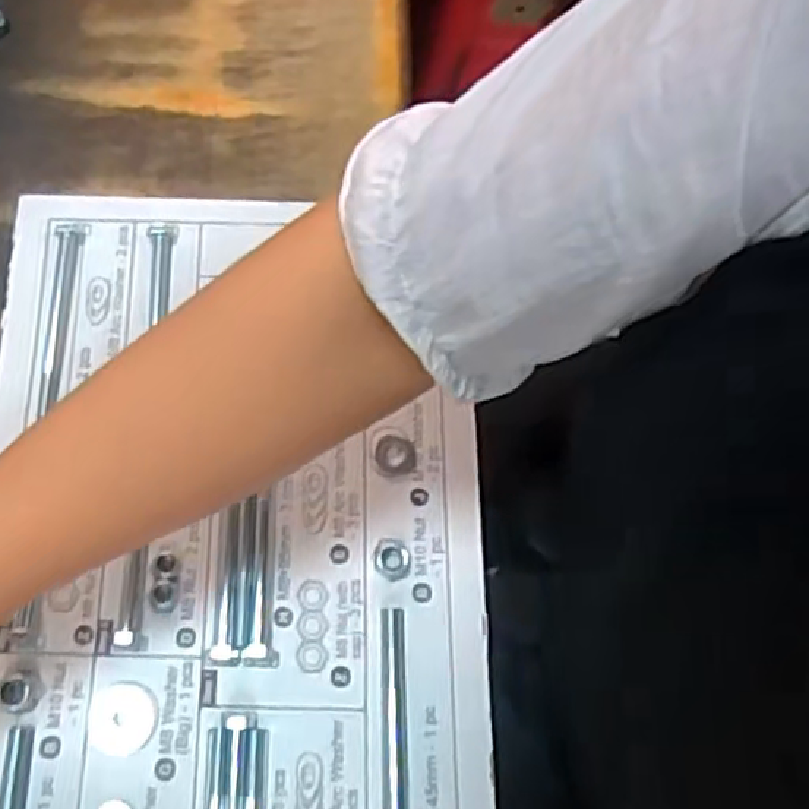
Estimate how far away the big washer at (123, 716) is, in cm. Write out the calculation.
Edge pixels: (123, 683), (123, 758)
True span ~ 3.3 cm
Apparent span = 758 - 683 = 75 px
Focal length ~ 930 px
Distance = focal length * true span / apparent span = 930 * 3.3 / 75 = 40.9 cm
